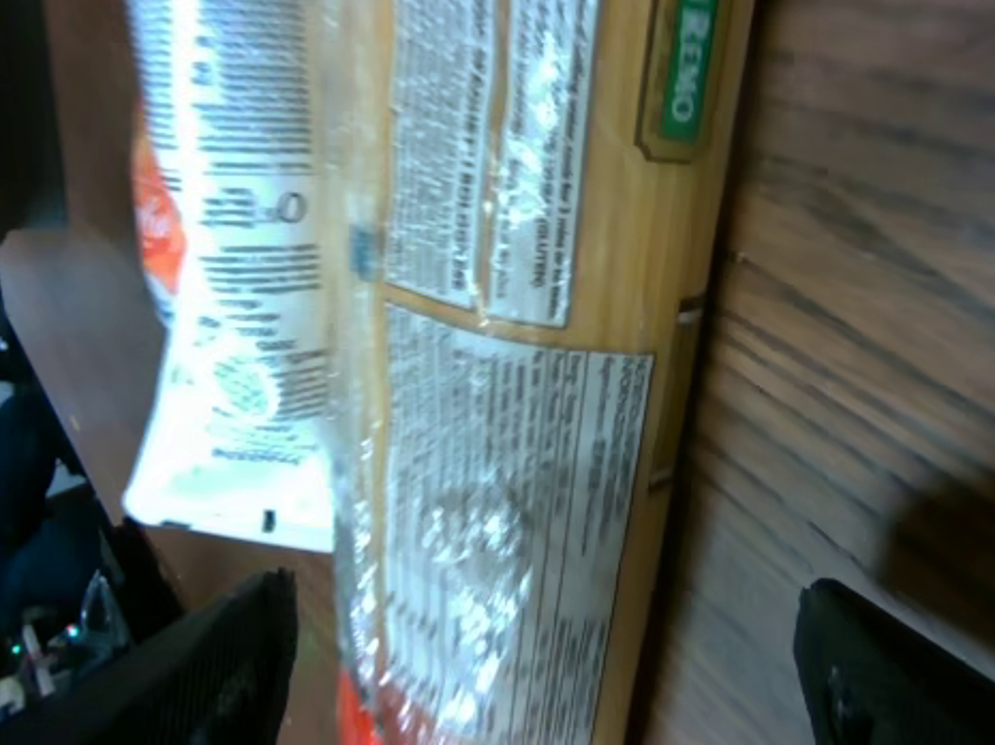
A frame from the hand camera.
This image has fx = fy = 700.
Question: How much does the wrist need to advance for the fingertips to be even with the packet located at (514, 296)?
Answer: About 22 mm, forward only.

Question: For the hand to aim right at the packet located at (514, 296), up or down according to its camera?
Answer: That's a move up.

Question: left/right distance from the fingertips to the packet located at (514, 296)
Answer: Probably 5 mm left.

